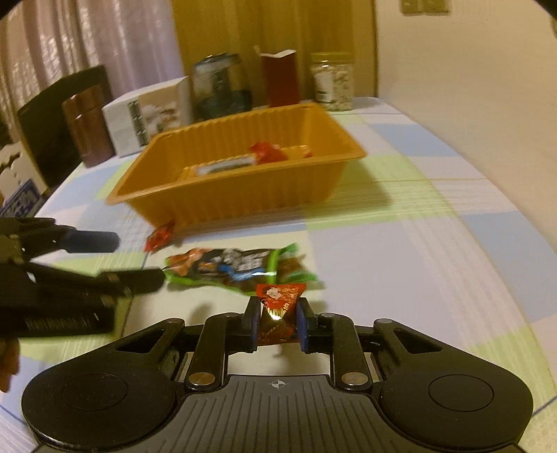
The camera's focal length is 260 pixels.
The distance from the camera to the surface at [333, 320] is 4 in.
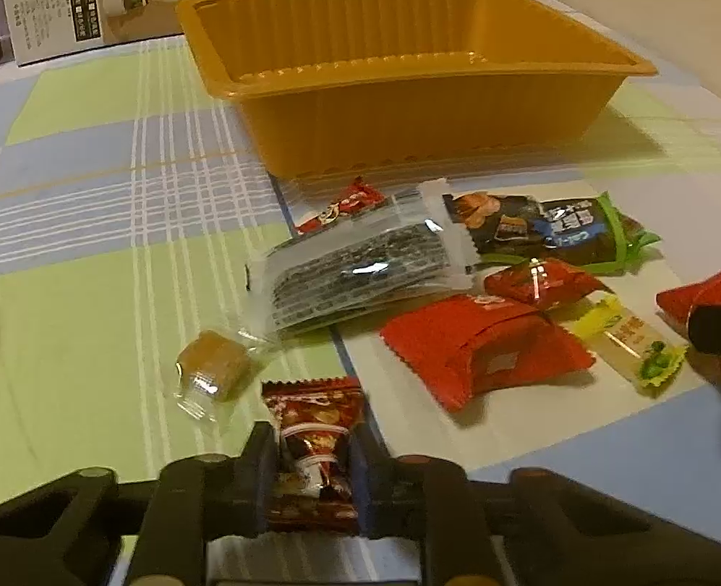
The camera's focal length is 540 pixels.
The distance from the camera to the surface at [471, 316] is 7 in.
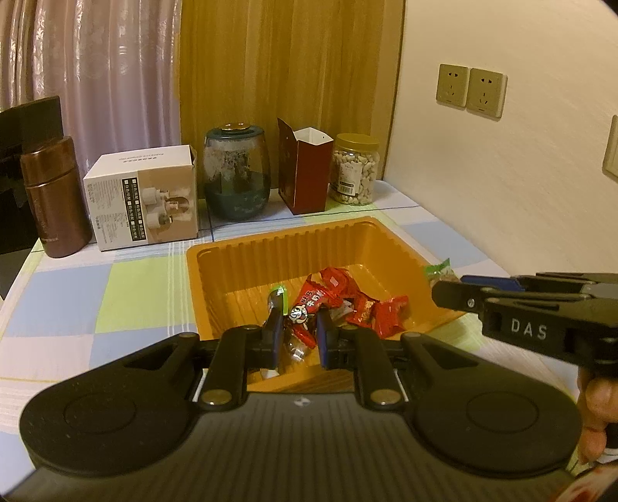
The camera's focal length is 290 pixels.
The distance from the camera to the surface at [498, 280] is 6 in.
